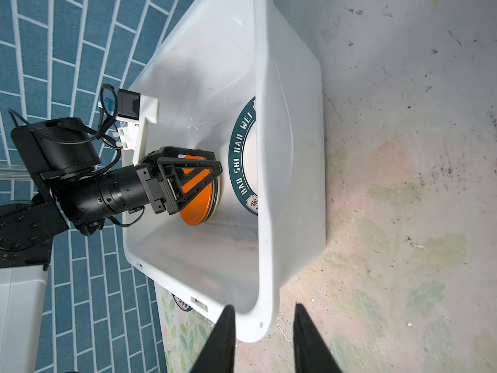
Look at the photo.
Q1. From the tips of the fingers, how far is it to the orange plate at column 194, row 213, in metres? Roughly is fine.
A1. Around 0.38 metres.

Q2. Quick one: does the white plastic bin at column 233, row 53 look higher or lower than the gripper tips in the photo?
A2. Higher.

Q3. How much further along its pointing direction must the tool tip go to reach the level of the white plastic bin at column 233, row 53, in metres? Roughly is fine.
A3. Around 0.28 metres.

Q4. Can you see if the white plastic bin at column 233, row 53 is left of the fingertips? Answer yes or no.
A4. Yes.

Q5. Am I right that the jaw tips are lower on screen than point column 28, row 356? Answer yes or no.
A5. No.

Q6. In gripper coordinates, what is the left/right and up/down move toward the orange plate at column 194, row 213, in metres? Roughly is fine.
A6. Left: 0.14 metres, down: 0.15 metres.

